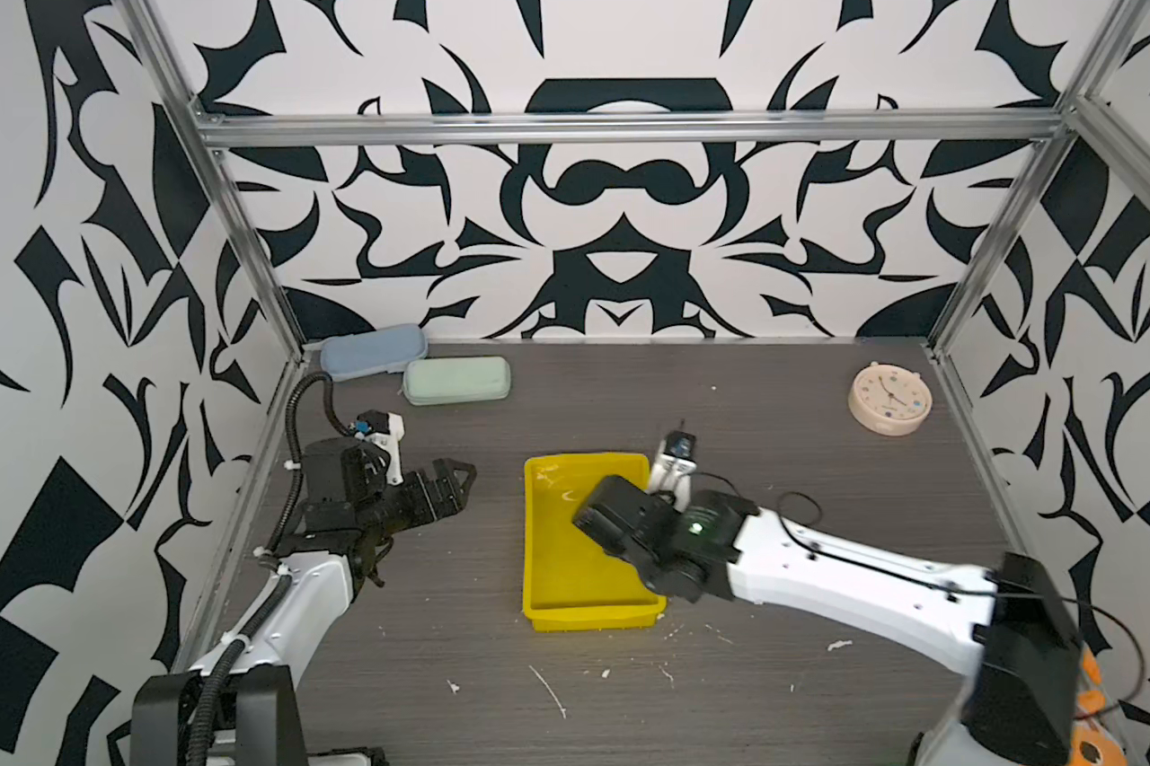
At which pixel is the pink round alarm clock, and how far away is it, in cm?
(889, 400), 112.2 cm
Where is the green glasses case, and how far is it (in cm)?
(427, 383), 114.5 cm
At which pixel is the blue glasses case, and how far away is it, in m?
(388, 349), 1.183 m
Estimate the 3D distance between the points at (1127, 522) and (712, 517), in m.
0.636
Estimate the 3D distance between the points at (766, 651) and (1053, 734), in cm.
46.4
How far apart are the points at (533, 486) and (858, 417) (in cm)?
55.3
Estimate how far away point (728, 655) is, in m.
0.884
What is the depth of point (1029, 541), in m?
1.041
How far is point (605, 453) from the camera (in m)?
0.992
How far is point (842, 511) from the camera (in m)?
0.634
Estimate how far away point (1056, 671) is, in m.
0.481
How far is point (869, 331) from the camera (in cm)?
126.3
